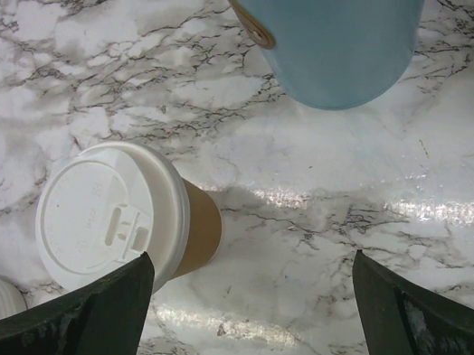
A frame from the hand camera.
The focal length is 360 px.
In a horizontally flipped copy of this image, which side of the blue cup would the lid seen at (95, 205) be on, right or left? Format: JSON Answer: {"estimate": "right"}
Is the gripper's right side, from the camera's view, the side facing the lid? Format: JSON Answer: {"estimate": "no"}
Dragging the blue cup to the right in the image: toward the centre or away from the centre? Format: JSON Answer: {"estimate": "away from the centre"}
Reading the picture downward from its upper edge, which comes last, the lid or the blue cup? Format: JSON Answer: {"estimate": "the lid"}
